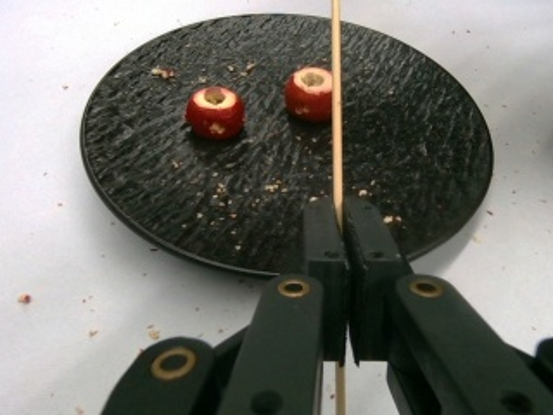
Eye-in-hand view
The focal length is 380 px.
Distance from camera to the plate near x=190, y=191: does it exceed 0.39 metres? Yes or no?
No.
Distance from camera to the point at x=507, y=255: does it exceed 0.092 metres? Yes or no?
Yes.
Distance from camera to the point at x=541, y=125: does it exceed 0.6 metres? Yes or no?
No.
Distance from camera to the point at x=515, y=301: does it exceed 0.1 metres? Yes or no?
Yes.
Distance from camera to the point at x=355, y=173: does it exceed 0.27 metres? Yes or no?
No.
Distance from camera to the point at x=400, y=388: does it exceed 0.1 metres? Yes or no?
No.
